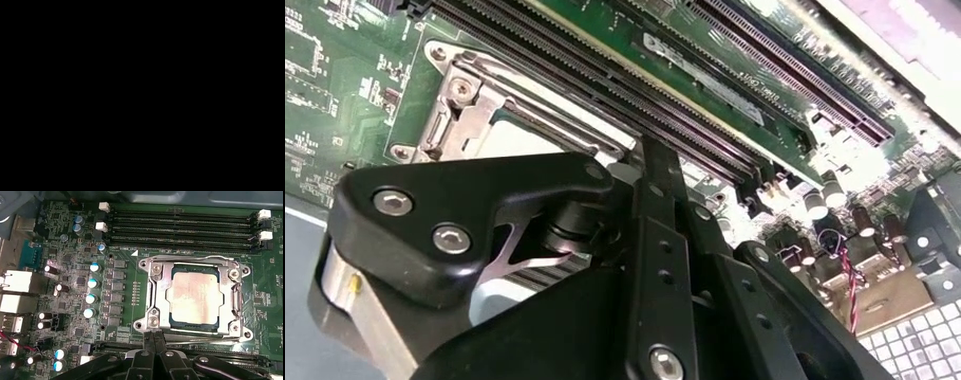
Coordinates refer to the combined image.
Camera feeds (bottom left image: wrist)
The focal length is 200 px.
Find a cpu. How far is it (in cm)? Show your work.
Location: (194, 294)
Endpoints: (166, 298), (223, 298)
Size in pixels = 223 - 166 = 57 px
Real size ≈ 4.9 cm
Distance from the camera = focal length * real size / size in pixels = 200 * 4.9 / 57 = 17.2 cm
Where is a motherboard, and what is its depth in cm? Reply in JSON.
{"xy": [72, 235], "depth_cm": 19.9}
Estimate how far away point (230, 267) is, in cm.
17.9
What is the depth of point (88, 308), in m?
0.180
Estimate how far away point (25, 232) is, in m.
0.178
